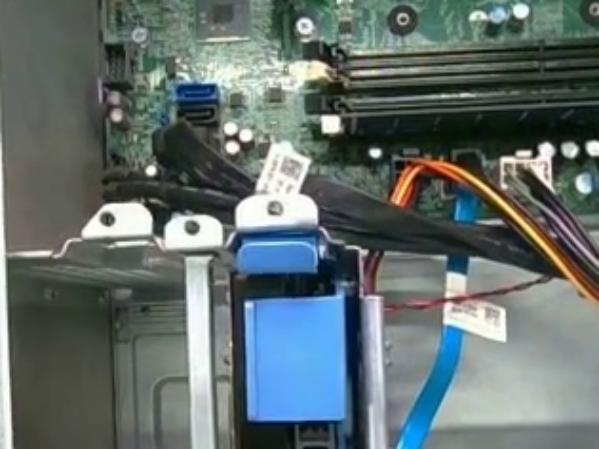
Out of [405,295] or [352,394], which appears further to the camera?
[405,295]

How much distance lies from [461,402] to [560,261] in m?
0.09

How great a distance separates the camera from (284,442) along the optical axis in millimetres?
160

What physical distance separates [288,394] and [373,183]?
0.518 ft

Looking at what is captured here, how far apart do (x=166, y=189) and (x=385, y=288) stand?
0.10 meters

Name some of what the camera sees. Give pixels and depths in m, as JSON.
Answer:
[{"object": "drive cage", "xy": [94, 432], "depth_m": 0.274}]

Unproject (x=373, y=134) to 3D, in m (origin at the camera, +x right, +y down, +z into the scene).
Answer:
(0.029, -0.034, 0.302)

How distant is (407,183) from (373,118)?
3.2 cm

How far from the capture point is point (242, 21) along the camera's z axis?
1.031ft

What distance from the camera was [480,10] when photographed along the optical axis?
12.26 inches

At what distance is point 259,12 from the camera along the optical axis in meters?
0.32

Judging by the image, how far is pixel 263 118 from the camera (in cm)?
30.9

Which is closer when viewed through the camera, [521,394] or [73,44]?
[73,44]

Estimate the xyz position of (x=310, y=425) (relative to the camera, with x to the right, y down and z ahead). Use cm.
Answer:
(0.2, 4.4, 16.0)

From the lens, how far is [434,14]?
0.31 metres

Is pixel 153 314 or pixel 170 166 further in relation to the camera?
pixel 153 314

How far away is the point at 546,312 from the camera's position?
1.029ft

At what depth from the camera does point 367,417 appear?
166 millimetres
